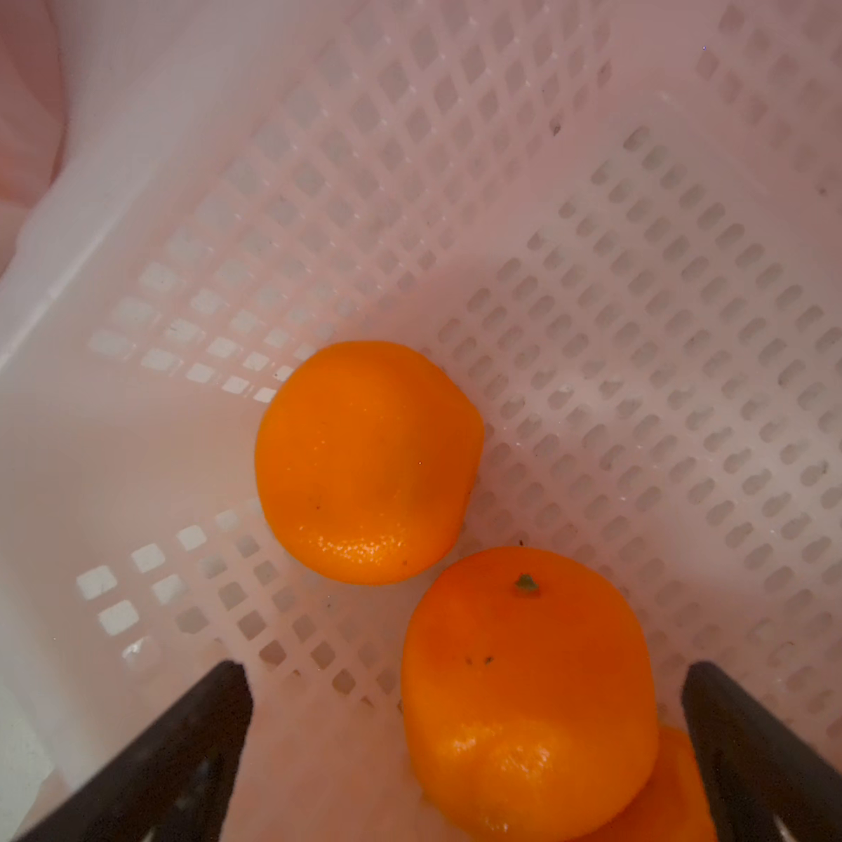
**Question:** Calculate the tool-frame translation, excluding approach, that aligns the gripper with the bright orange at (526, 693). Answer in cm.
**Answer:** The gripper should go 1.5 cm to the right and 2.0 cm down.

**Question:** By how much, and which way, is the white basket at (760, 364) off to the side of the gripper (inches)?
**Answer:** Should be 4.2 in to the right.

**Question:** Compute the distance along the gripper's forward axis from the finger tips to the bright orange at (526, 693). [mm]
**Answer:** About 13 mm along the axis.

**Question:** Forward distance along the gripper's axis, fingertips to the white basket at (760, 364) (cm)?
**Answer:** About 9.9 cm along the axis.

